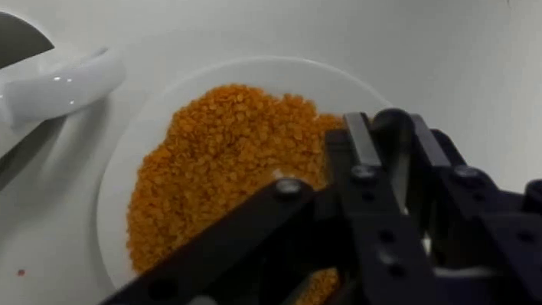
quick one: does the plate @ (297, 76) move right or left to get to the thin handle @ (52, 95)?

Left

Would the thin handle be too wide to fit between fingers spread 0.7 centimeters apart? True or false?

True

